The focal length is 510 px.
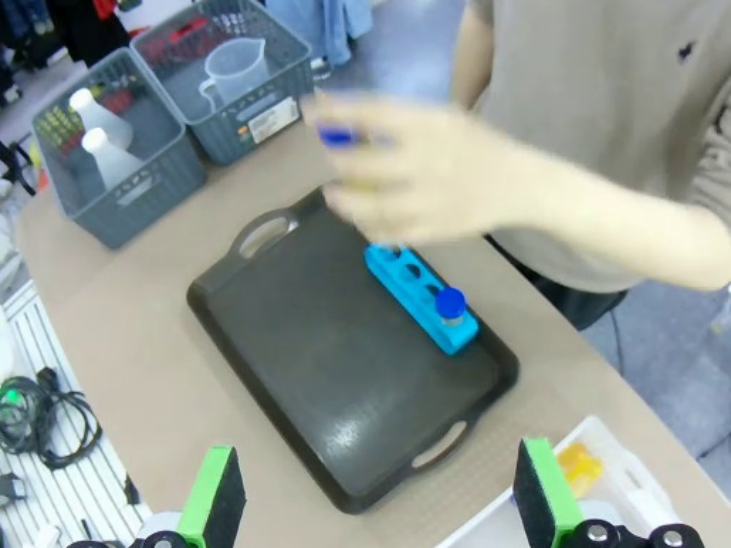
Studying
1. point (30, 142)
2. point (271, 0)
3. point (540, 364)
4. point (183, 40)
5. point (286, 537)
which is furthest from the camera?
point (30, 142)

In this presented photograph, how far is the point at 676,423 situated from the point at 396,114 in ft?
5.118

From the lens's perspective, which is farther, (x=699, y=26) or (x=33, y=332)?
(x=33, y=332)

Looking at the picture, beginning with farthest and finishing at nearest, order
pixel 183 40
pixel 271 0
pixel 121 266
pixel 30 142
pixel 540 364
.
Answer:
1. pixel 30 142
2. pixel 271 0
3. pixel 183 40
4. pixel 121 266
5. pixel 540 364

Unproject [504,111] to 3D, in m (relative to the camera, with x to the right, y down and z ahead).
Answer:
(0.177, -0.211, 0.628)

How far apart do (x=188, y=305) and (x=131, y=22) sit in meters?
2.361

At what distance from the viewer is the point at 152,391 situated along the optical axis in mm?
673

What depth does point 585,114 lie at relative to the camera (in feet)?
1.698

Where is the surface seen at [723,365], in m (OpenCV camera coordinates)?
(1.215, 0.292, 1.442)

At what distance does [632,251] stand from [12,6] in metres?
1.835

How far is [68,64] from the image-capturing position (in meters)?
2.383

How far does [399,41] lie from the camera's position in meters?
2.157

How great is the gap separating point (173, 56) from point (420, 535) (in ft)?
3.005

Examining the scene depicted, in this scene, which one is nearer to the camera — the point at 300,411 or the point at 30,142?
the point at 300,411

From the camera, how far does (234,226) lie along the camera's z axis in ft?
2.521

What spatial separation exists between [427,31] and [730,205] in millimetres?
2068

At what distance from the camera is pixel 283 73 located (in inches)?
28.59

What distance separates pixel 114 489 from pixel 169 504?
223 millimetres

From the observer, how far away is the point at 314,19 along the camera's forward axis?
69.92 inches

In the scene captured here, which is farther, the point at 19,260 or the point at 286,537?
the point at 19,260

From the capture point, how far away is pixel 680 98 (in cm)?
41.8

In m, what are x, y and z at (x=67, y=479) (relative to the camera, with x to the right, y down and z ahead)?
(-0.531, 0.354, 0.758)

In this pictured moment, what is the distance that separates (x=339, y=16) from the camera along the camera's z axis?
1753 millimetres
